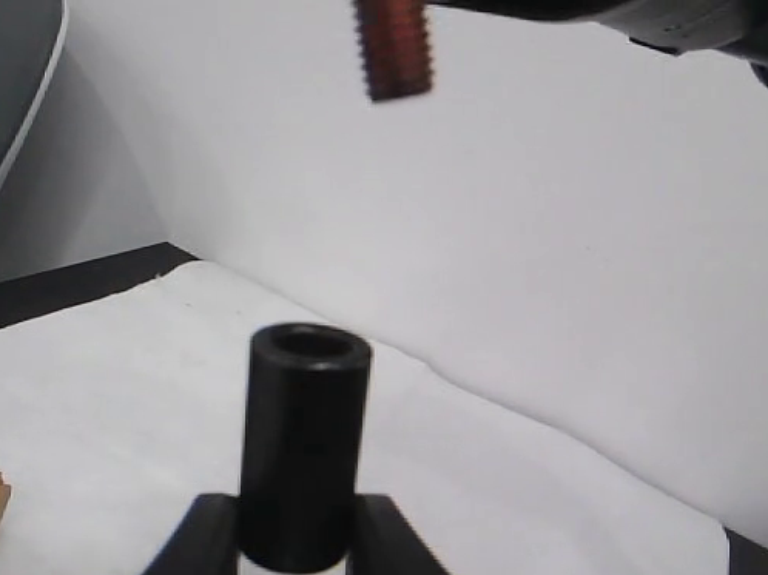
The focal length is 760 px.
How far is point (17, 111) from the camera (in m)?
0.73
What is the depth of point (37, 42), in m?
0.73
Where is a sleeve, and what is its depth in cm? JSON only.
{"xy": [306, 444], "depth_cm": 10.7}
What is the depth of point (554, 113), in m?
0.65
